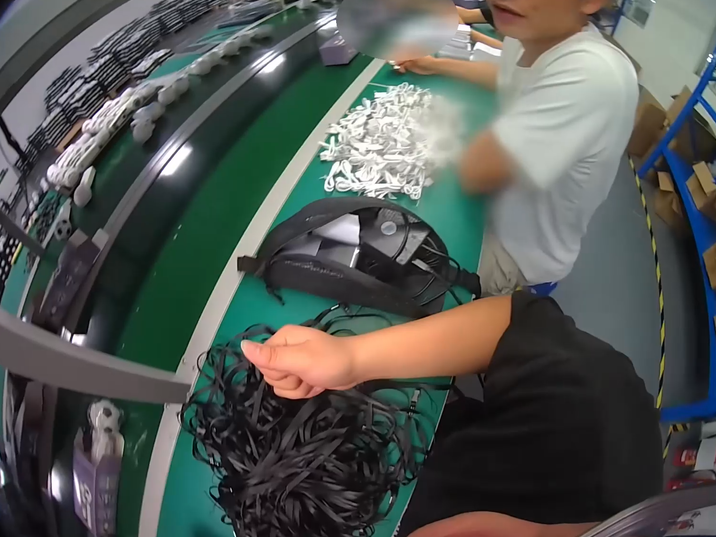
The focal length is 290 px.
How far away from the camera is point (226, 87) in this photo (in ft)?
2.32

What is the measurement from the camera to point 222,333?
0.40 meters

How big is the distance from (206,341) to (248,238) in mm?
184

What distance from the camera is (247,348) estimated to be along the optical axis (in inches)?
9.69

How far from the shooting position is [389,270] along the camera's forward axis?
1.365ft

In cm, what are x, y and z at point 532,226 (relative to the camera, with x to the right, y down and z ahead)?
(36.4, -8.8, 52.8)

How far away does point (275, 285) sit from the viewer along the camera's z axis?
415 mm

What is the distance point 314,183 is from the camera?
512 mm

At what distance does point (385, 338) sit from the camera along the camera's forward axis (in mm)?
297

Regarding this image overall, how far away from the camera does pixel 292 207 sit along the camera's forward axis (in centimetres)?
49.0

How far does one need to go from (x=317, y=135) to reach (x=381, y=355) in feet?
1.55

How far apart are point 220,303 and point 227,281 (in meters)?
0.04

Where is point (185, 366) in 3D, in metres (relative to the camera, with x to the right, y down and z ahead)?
(-0.272, 0.152, 0.380)

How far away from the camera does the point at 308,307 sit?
16.27 inches

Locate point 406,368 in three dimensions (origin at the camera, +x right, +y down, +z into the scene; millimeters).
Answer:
(51, 107, 298)
